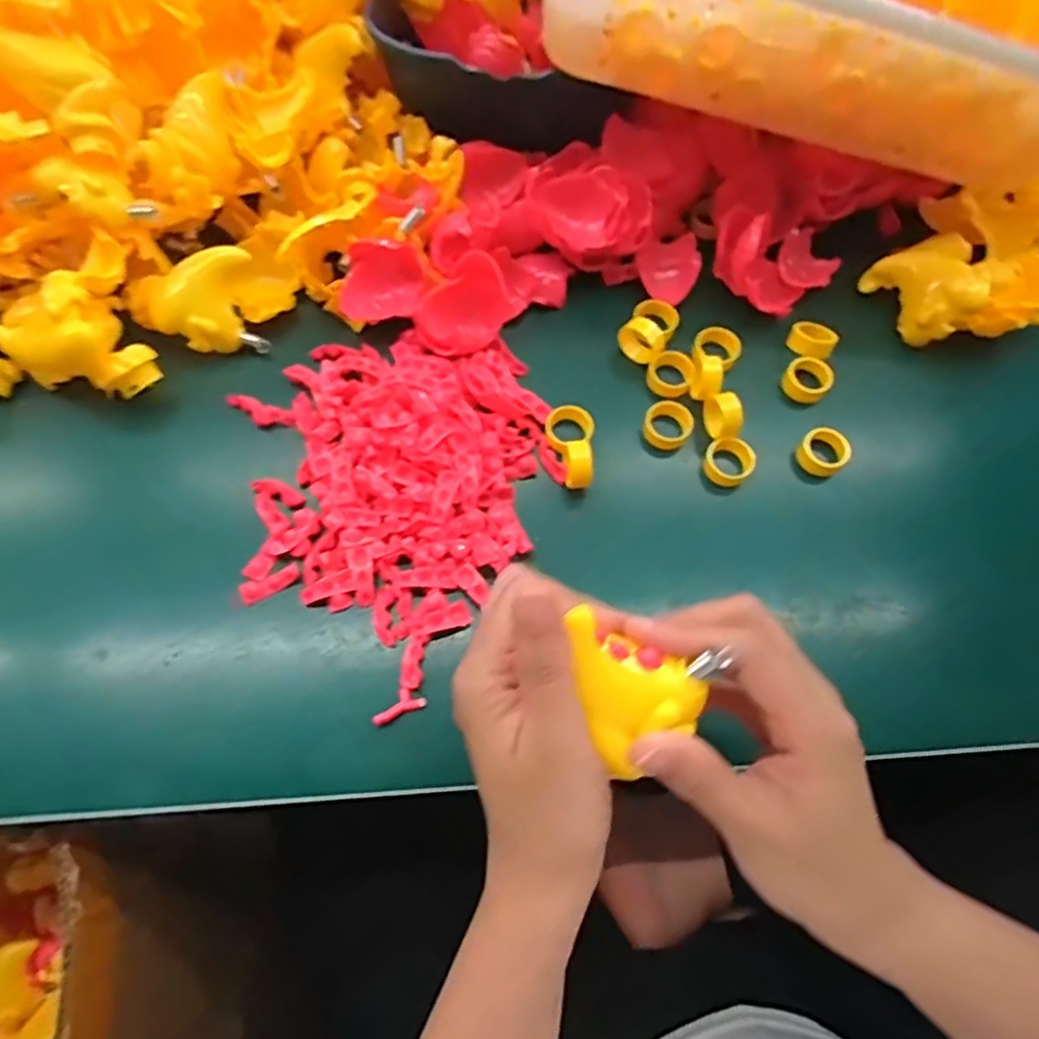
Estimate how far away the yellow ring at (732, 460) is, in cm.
37.3
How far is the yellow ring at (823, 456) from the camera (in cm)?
37.9
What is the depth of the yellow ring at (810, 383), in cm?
39.7
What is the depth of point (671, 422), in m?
0.376
